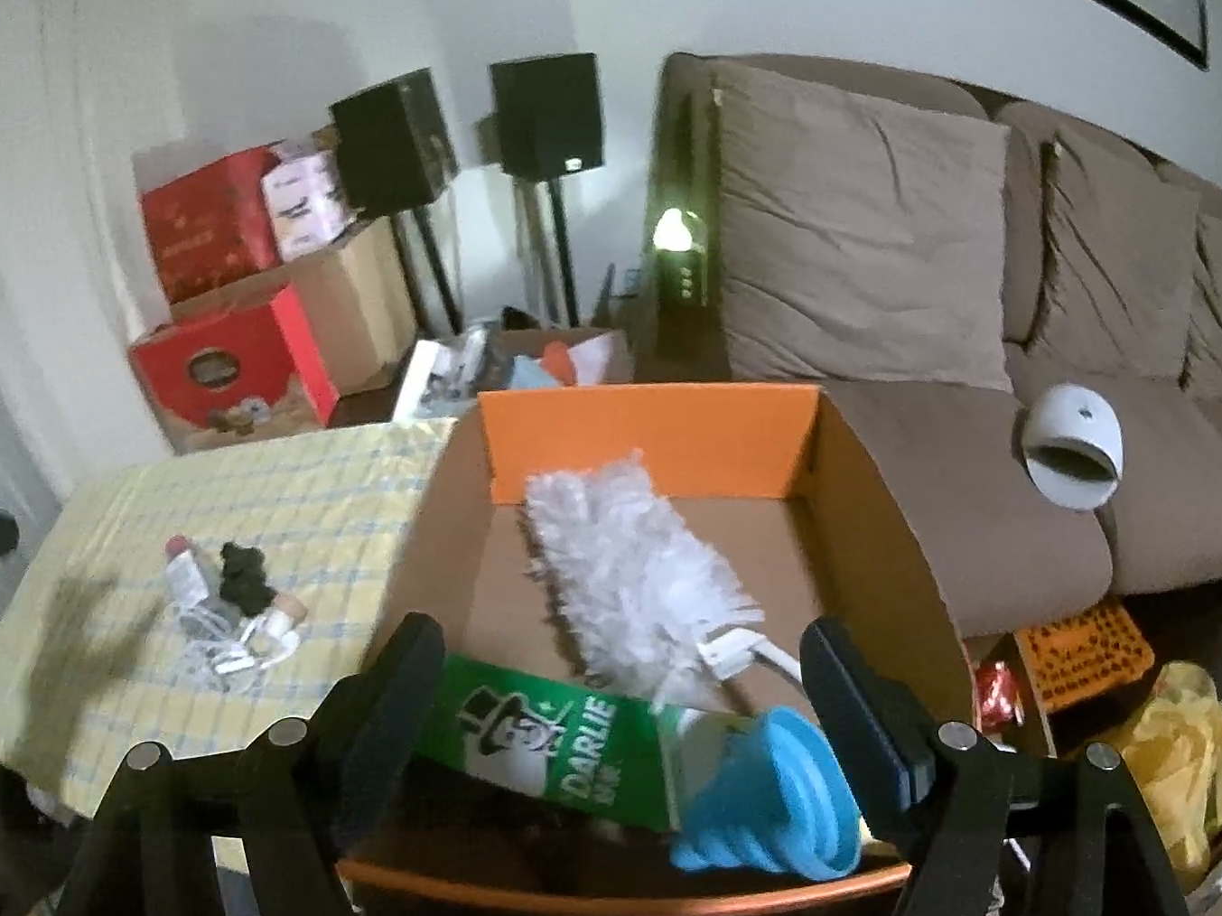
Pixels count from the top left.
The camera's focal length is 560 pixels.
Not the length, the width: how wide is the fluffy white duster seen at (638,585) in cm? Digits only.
7.9
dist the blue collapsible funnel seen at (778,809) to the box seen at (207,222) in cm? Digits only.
98.4
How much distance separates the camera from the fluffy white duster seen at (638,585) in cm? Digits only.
25.6
